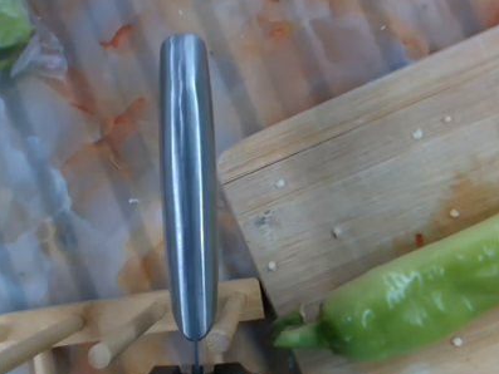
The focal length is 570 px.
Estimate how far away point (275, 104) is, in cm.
30.6
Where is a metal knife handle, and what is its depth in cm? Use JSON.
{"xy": [186, 101], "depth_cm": 15.0}
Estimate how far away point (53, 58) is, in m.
0.321
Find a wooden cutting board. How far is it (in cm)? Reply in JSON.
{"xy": [468, 133], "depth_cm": 27.4}
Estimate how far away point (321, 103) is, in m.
0.302
